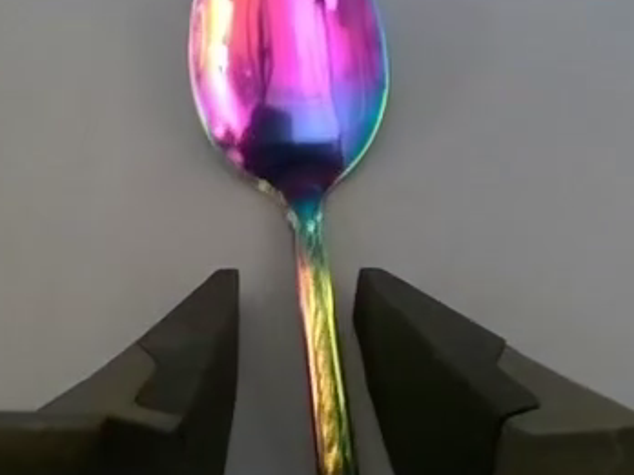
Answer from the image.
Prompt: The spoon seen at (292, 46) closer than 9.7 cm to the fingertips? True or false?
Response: true

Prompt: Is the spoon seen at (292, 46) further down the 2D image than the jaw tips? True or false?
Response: false

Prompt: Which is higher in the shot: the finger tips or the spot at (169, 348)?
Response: the finger tips

